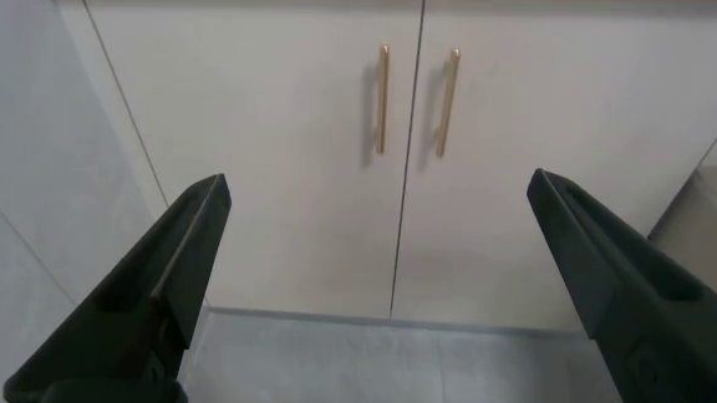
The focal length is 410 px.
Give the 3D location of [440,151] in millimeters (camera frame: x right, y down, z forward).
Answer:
(107, -67, 545)

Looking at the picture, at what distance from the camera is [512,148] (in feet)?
1.842

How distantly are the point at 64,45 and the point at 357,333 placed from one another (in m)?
0.784

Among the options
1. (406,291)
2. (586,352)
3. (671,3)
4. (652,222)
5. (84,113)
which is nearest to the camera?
(671,3)

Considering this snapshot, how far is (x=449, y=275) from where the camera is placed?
75.9cm

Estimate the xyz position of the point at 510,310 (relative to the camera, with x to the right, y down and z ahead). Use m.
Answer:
(0.304, 0.220, 0.819)

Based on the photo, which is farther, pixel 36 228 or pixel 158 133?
pixel 158 133

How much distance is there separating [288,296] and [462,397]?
0.426m

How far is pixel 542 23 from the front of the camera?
450 mm

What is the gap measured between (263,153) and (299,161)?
0.054 metres

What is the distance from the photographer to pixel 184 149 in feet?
1.986

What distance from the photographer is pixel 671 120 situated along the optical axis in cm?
51.5

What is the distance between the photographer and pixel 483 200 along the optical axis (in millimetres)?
629

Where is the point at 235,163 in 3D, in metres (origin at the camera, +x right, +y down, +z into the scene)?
(-0.189, -0.058, 0.616)

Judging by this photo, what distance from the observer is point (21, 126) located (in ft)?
1.463

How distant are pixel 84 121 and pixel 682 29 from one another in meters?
0.732

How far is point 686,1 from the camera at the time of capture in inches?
16.85

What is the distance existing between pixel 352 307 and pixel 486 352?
335 mm

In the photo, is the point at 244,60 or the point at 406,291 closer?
the point at 244,60

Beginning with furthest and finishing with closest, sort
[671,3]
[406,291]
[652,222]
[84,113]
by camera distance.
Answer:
[406,291] > [652,222] > [84,113] > [671,3]

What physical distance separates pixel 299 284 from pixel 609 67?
2.040ft

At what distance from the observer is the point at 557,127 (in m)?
0.535
